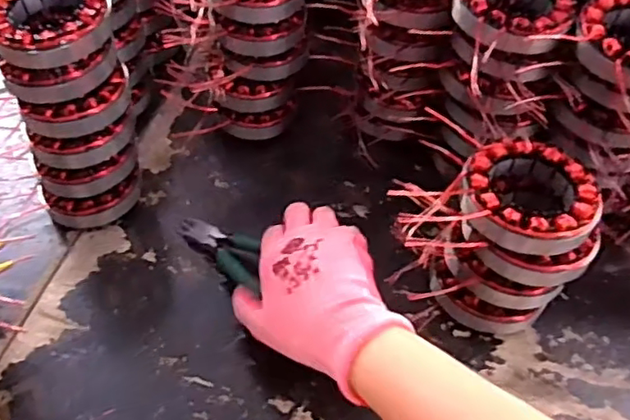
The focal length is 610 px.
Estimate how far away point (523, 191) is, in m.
0.40
